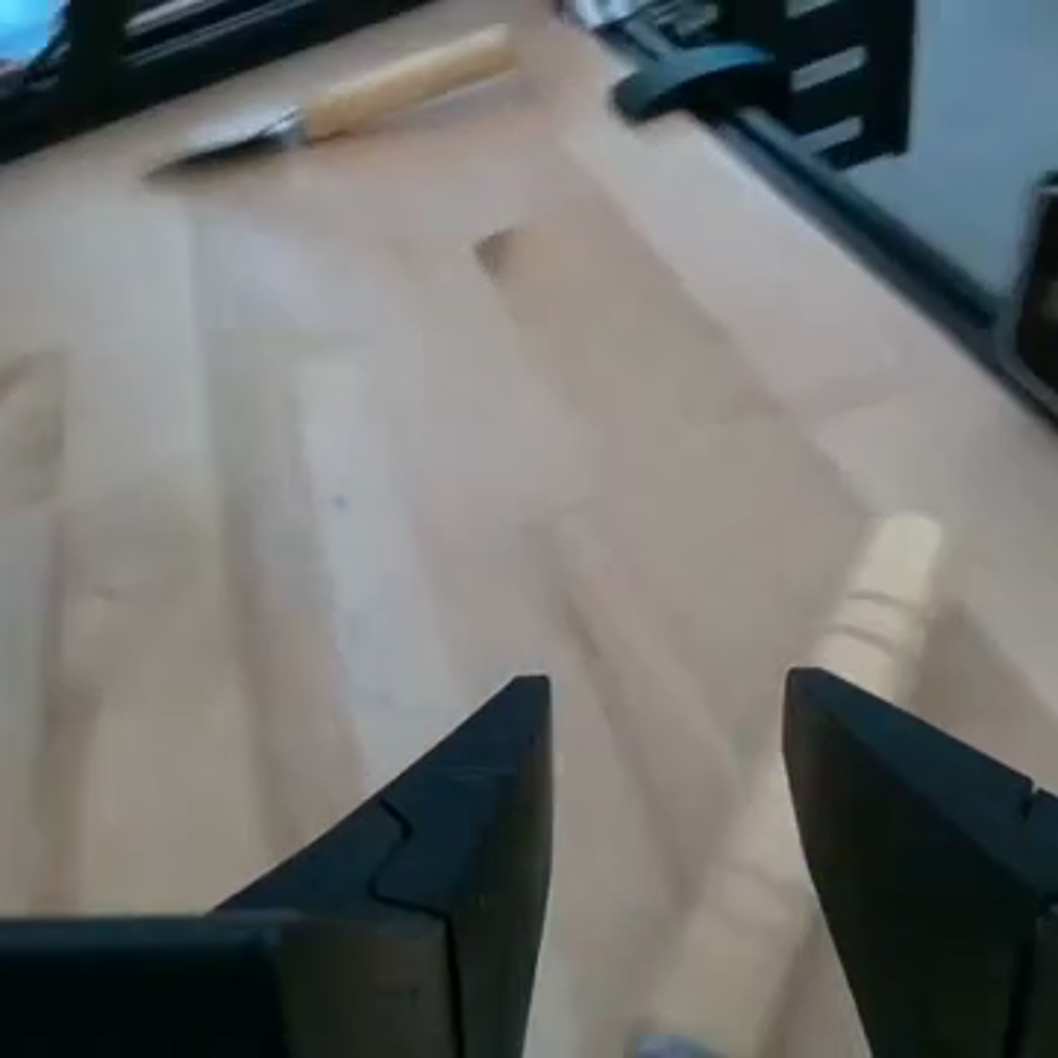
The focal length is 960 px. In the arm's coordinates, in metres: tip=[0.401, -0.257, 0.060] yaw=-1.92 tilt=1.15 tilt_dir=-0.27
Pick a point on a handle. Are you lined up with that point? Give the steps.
Handle: pixel (877, 615)
Going straight down, the gripper lands at: (707, 917)
Error right in the image ≈ 0.035 m
Error up in the image ≈ 0.045 m
Image right, in the arm's axes = (cos(yaw), sin(yaw)) = (cos(-1.92), sin(-1.92)) = (-0.342, -0.940)
Image up, in the arm's axes = (-sin(yaw), cos(yaw)) = (0.940, -0.342)
Move = error right · image right + error up · image up = 0.035 · (-0.342, -0.940) + 0.045 · (0.940, -0.342) = (0.030, -0.048) m
New position = tip + move = (0.401, -0.257) + (0.030, -0.048) = (0.431, -0.305) m
Distance to move = √(0.030² + (-0.048)²) = 0.057 m
Lined up (within 0.02 m)? 0.057 ≥ 0.02, so no
